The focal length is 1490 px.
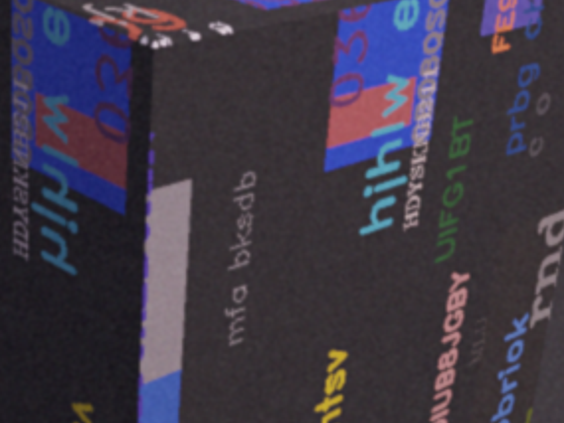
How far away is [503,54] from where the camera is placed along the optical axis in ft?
1.209

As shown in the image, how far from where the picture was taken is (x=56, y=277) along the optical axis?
324mm

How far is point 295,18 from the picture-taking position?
0.309 m

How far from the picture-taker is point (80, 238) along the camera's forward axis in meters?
0.314

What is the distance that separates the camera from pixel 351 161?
1.111 feet

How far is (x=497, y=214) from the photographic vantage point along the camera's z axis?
392 mm
